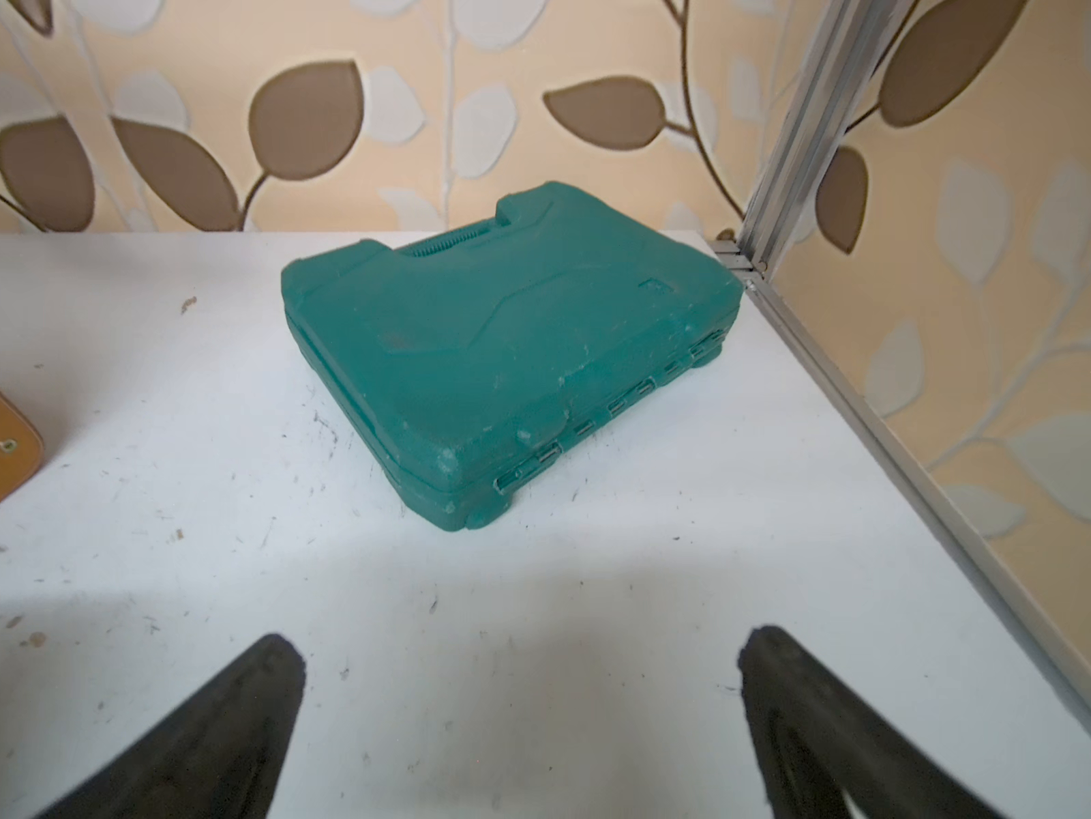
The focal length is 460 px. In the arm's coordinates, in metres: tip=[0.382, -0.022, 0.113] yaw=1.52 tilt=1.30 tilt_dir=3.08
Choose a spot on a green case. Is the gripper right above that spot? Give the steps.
Green case: pixel (505, 347)
Spot straight below the gripper: (503, 780)
Gap right in the image: about -0.005 m
Gap up in the image: about 0.155 m
Image right, in the arm's axes = (cos(yaw), sin(yaw)) = (cos(1.52), sin(1.52)) = (0.051, 0.999)
Image up, in the arm's axes = (-sin(yaw), cos(yaw)) = (-0.999, 0.051)
Move = gap right * image right + gap up * image up = -0.005 * (0.051, 0.999) + 0.155 * (-0.999, 0.051) = (-0.155, 0.003) m
New position = tip + move = (0.382, -0.022) + (-0.155, 0.003) = (0.227, -0.019) m
Distance to move = sqrt((-0.155)^2 + 0.003^2) = 0.155 m
Lined up (within 0.02 m)? 0.155 >= 0.02, so no
